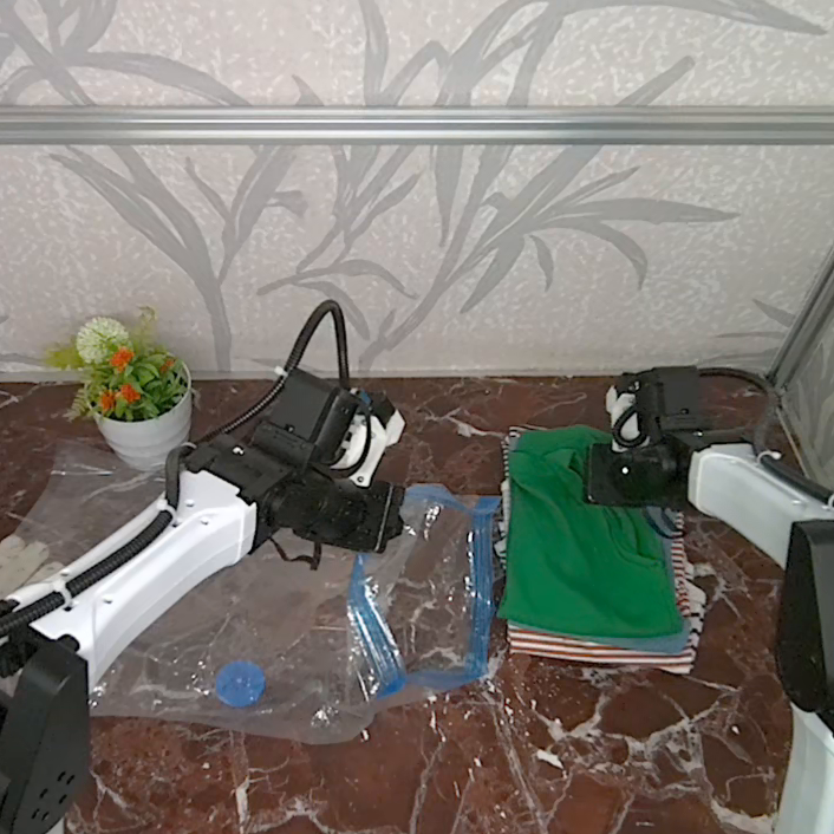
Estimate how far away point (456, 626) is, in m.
0.986
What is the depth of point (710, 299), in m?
1.182
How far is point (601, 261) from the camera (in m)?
1.137
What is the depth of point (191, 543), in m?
0.576
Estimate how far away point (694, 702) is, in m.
0.934
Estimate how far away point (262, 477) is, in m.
0.634
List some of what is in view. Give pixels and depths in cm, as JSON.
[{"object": "white pot with plant", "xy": [138, 397], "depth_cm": 101.2}]
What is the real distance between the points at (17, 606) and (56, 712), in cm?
7.1
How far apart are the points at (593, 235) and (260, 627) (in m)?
0.642
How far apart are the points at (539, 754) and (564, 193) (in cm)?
65.1
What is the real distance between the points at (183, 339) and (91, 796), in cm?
61.9
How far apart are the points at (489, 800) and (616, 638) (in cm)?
22.2
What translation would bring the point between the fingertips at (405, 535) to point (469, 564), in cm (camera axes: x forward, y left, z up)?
10.3, -8.0, -4.1
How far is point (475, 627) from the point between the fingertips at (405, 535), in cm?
16.8
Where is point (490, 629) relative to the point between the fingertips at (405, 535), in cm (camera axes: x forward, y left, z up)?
8.3, -10.0, -10.9
